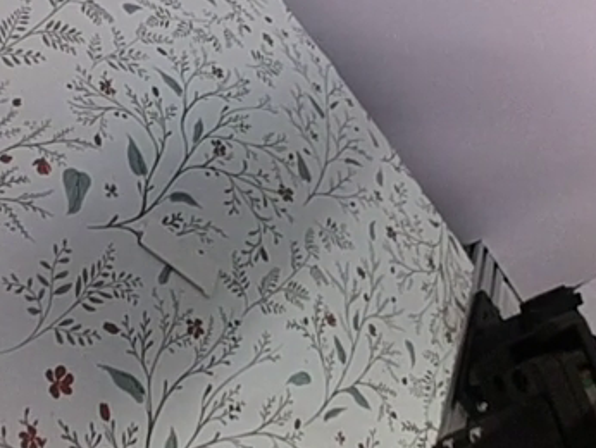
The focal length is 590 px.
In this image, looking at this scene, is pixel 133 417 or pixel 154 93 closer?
pixel 133 417

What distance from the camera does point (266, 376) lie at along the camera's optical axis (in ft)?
1.282

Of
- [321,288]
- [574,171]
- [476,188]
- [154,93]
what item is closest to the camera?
[154,93]

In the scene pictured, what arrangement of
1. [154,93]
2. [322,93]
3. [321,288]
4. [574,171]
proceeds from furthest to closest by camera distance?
[574,171] > [322,93] > [321,288] > [154,93]

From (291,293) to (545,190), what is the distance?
45.5 centimetres

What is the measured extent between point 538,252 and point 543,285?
0.186ft

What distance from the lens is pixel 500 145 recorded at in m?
0.739

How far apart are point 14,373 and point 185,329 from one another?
0.118 meters

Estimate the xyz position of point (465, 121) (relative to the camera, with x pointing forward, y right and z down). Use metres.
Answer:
(0.742, 0.220, -0.135)

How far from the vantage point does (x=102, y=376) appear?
0.298 metres

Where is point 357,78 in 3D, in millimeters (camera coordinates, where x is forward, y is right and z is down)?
(771, 79, -195)

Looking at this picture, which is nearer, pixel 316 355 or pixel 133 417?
pixel 133 417

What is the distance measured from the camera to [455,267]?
71.2cm

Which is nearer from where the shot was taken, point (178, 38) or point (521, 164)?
point (178, 38)

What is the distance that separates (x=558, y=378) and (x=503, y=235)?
0.669 m

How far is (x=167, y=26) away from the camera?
0.490 metres

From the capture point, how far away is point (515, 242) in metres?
0.789

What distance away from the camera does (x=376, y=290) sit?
545mm

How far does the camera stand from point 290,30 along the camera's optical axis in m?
0.670

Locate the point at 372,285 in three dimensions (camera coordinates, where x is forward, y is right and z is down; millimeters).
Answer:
(546, 70, 57)

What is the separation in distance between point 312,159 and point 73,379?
13.68 inches

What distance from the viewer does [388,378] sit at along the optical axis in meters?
0.496

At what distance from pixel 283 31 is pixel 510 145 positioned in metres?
0.329
